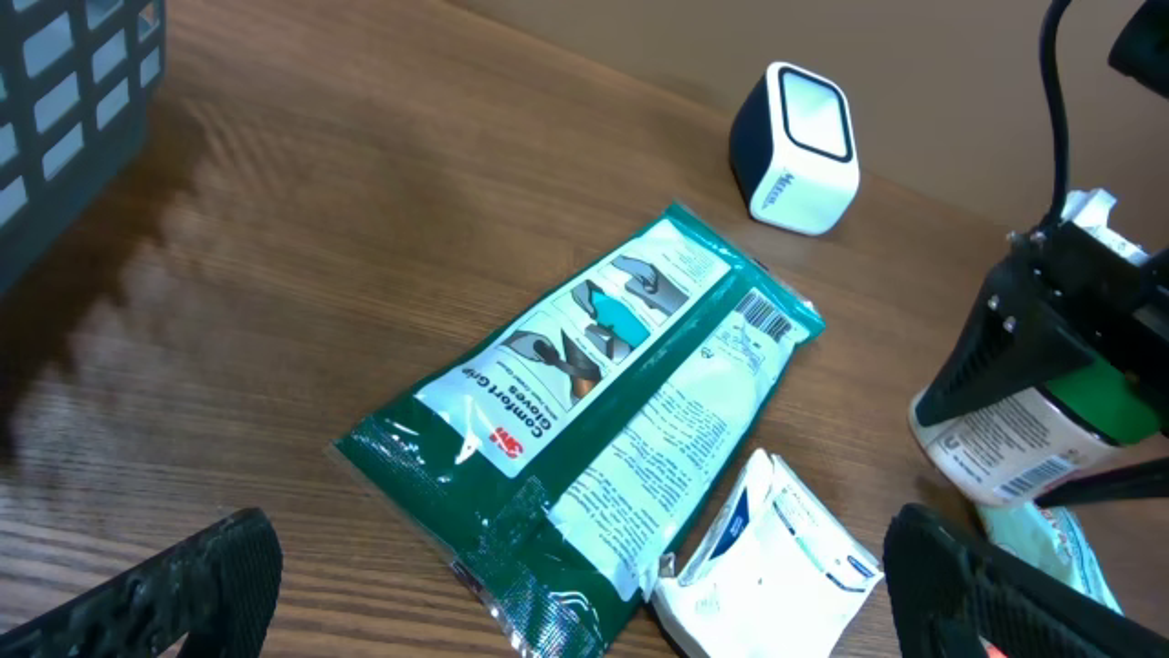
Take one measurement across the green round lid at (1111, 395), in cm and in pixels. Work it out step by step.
Actual span ~ 2.1 cm
Endpoints: (1090, 422), (1125, 378)
Span in the image = sqrt((1125 - 1090)**2 + (422 - 378)**2) = 56 px
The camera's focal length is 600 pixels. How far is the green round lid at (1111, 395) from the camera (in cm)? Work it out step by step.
Distance = focal length * actual span / span in the image = 600 * 2.1 / 56 = 22.5 cm
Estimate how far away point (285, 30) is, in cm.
42.3
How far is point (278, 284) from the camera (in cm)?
29.0
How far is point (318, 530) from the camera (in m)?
0.23
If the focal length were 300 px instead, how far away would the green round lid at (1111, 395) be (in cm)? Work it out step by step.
Distance = focal length * actual span / span in the image = 300 * 2.1 / 56 = 11.2 cm
